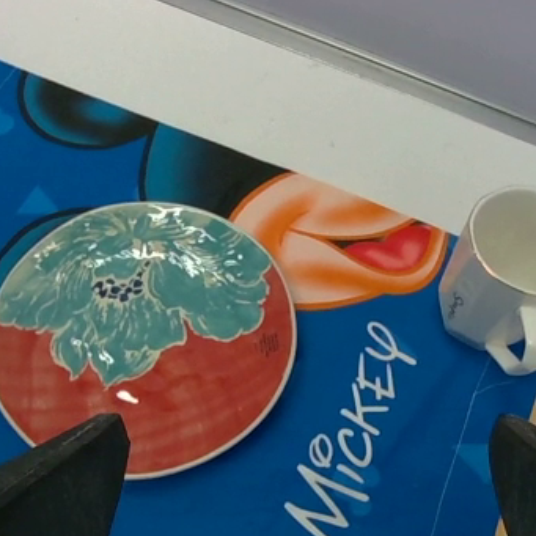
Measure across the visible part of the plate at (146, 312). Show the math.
Physical span ≈ 21.5 cm
Opposite edges: (0, 286), (283, 386)
Apparent span = √((283 - 0)² + (386 - 286)²) = 300 px
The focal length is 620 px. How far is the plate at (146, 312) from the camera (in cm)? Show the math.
Distance = focal length · physical span / apparent span = 620 · 21.5 / 300 = 44.4 cm
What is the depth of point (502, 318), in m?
0.41
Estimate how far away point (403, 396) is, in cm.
45.7
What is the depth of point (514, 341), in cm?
43.3
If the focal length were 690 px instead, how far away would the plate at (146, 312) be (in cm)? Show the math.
Distance = focal length · physical span / apparent span = 690 · 21.5 / 300 = 49.5 cm
